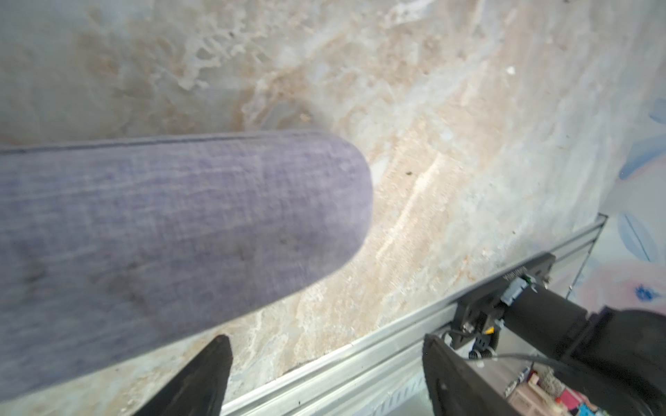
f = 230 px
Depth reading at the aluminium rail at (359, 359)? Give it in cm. Relative to the camera, the aluminium rail at (359, 359) sits at a depth of 19.4 centimeters.
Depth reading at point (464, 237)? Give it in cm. Relative to the camera, point (464, 237) sits at a depth of 20.7 centimeters.
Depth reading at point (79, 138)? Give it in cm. Relative to the camera, point (79, 138) sits at a depth of 7.3 centimeters.
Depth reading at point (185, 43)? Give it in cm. Relative to the camera, point (185, 43) sits at a depth of 7.7 centimeters.
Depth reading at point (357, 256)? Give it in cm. Relative to the camera, point (357, 256) sits at a depth of 15.1 centimeters.
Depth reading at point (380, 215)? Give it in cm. Relative to the camera, point (380, 215) sits at a depth of 14.8 centimeters.
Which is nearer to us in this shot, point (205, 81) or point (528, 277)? Comparing point (205, 81) with point (528, 277), the nearer to the camera is point (205, 81).
